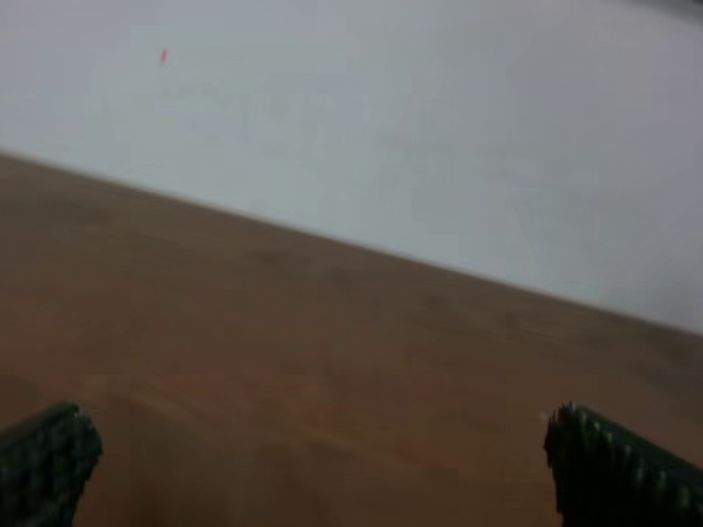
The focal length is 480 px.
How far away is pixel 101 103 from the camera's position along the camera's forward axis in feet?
1.764

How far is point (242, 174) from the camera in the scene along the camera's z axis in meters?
0.583

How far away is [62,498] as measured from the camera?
0.273 feet

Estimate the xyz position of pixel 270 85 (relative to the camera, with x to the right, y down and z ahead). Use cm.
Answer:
(-9.3, -20.3, 53.8)

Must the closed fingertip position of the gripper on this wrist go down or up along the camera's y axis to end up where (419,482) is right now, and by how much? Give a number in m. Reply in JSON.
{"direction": "down", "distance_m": 0.112}

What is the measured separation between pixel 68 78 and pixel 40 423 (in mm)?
575

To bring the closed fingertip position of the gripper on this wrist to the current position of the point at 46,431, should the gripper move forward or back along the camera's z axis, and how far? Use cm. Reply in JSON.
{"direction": "back", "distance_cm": 1.7}

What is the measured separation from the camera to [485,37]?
0.527m

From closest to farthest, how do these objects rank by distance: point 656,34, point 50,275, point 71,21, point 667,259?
point 50,275, point 71,21, point 656,34, point 667,259

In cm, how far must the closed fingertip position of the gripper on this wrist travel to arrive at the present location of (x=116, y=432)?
23.9

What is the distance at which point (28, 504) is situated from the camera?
75 mm

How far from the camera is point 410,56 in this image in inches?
20.90

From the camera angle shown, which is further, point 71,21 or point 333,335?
point 71,21

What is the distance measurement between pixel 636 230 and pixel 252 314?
513 mm

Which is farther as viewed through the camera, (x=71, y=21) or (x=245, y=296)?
(x=71, y=21)

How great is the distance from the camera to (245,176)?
23.01 inches

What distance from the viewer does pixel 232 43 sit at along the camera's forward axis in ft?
1.691

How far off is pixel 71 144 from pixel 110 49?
12.7cm

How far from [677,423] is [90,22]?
73.7cm

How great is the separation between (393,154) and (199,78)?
24.1 centimetres

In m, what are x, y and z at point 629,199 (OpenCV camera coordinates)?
(0.349, -0.080, 0.618)

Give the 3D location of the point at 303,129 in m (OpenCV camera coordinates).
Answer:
(-0.057, -0.159, 0.562)

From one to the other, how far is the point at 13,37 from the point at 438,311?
56.3 centimetres

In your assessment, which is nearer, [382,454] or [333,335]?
[382,454]

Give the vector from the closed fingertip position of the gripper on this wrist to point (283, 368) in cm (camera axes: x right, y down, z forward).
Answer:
(-4.8, 5.0, 28.3)

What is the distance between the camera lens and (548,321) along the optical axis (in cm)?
60.0

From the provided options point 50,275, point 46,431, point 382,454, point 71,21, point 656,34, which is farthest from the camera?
point 656,34
